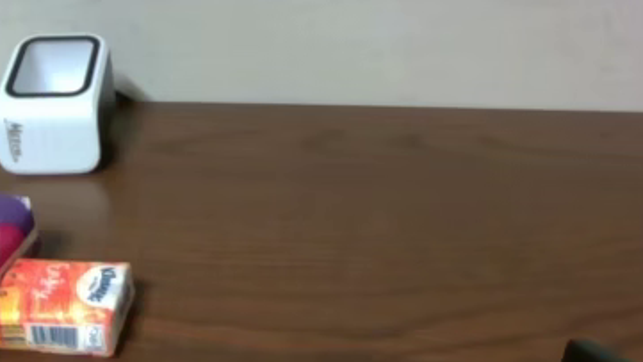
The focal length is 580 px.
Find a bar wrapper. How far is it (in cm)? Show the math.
Position in the image: (57, 304)
Endpoints: (52, 352), (59, 261)
Apparent span = √((59 − 52)² + (352 − 261)²) = 91 px
Actual span ≈ 5.0 cm
Distance from the camera = focal length × actual span ÷ apparent span = 580 × 5.0 ÷ 91 = 31.9 cm
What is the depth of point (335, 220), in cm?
42.3
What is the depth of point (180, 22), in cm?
56.9
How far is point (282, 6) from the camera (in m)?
0.552
